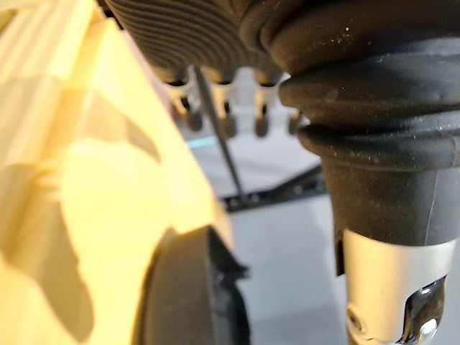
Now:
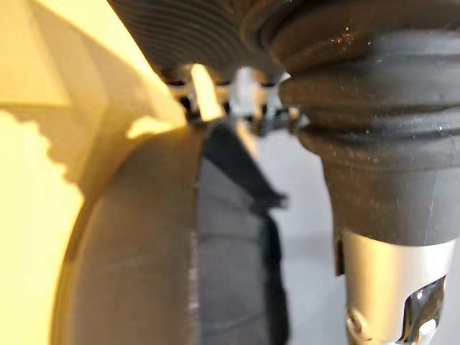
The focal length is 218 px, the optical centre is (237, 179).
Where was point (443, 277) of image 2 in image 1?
on the gripper
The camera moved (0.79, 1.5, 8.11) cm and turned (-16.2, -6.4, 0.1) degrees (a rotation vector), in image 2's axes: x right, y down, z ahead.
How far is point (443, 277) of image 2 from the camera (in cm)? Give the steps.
Match in image 1: it moves with the camera, so can't triangulate
Depth: about 5.6 cm
